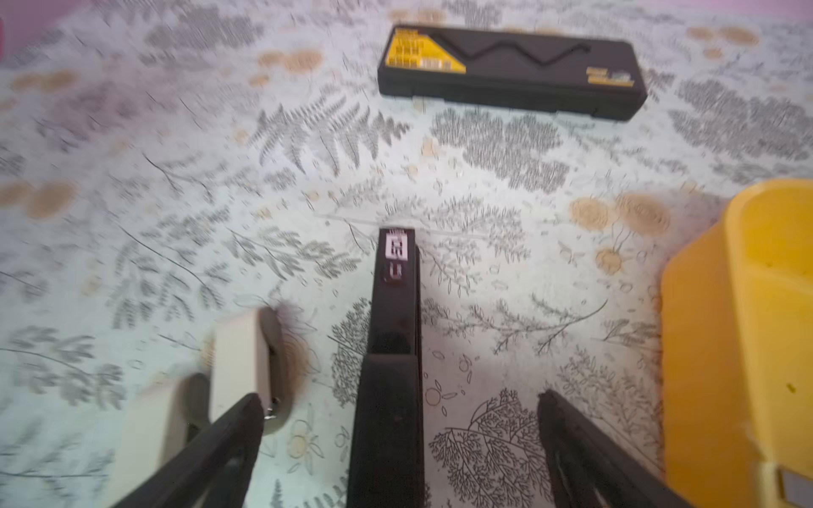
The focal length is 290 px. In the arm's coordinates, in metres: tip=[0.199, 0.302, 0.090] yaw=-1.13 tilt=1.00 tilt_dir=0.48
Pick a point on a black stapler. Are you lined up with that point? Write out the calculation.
Black stapler: at (396, 307)
Going straight down, the gripper lands at: (403, 413)
Error right in the picture ≈ -0.003 m
Error up in the picture ≈ 0.051 m
Picture right, in the arm's axes = (cos(yaw), sin(yaw)) = (cos(-1.13), sin(-1.13)) = (0.427, -0.904)
Picture up, in the arm's axes = (-sin(yaw), cos(yaw)) = (0.904, 0.427)
Move = error right × picture right + error up × picture up = -0.003 × (0.427, -0.904) + 0.051 × (0.904, 0.427) = (0.045, 0.024) m
New position = tip + move = (0.199, 0.302) + (0.045, 0.024) = (0.244, 0.326) m
Distance to move = √(0.045² + 0.024²) = 0.051 m
Lined up (within 0.02 m)? 0.051 ≥ 0.02, so no
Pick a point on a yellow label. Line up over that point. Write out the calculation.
Yellow label: at (420, 53)
Going straight down, the gripper lands at: (403, 413)
Error right in the picture ≈ 0.021 m
Error up in the picture ≈ 0.298 m
Picture right, in the arm's axes = (cos(yaw), sin(yaw)) = (cos(-1.13), sin(-1.13)) = (0.427, -0.904)
Picture up, in the arm's axes = (-sin(yaw), cos(yaw)) = (0.904, 0.427)
Move = error right × picture right + error up × picture up = 0.021 × (0.427, -0.904) + 0.298 × (0.904, 0.427) = (0.278, 0.108) m
New position = tip + move = (0.199, 0.302) + (0.278, 0.108) = (0.477, 0.410) m
Distance to move = √(0.278² + 0.108²) = 0.298 m
Lined up before the move (within 0.02 m)? 0.298 ≥ 0.02, so no
